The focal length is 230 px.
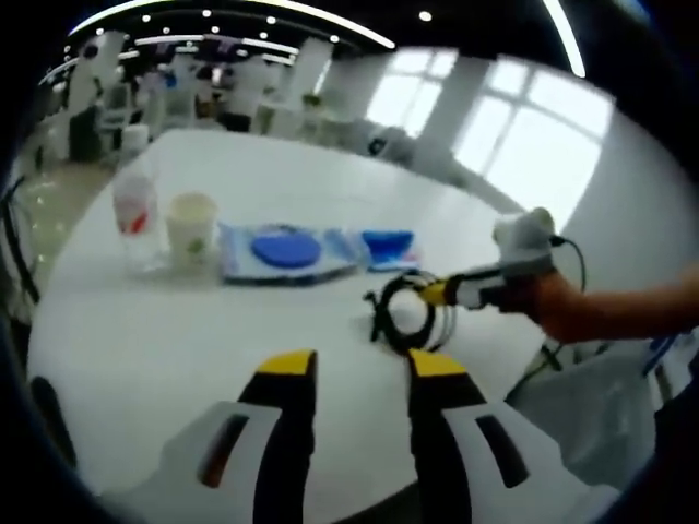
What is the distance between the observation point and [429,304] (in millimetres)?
308

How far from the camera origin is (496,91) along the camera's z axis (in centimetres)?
194.4

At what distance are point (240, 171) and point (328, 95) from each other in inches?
224.81

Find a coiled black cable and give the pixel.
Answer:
(406, 310)

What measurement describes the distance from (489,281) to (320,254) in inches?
9.68

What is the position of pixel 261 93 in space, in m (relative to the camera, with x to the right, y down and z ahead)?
(-1.073, -1.827, 1.947)

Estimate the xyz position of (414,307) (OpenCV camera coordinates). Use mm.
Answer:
(90, 80, 359)

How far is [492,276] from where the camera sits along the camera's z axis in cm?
25.8

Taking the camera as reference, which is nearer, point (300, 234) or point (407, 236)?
point (300, 234)

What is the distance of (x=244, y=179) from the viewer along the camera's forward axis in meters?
0.49

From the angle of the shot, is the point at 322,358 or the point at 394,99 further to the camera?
the point at 394,99

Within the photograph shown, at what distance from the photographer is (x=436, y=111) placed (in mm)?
2731

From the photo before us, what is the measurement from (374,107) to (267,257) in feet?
15.00

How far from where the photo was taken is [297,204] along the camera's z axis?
48.4cm

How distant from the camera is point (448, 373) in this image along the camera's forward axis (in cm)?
8.4

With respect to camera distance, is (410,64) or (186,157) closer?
(186,157)

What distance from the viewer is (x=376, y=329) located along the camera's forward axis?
280 mm

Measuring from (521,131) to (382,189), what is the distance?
235.4 centimetres
